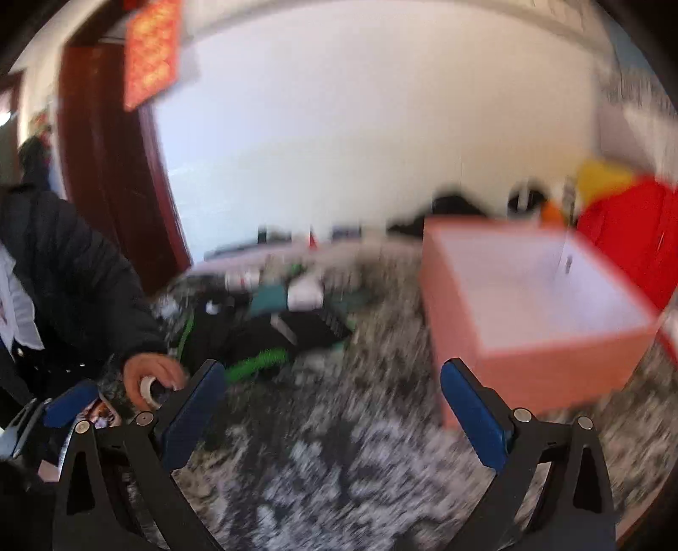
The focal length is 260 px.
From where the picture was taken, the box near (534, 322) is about 0.341 m away.
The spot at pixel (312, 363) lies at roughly 0.345 m from the camera.
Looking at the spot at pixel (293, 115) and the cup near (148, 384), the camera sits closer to the cup near (148, 384).
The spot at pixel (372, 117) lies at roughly 0.611 m from the camera.
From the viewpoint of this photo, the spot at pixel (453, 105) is 0.541 m away.
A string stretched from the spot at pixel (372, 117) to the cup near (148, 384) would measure 0.784 m.
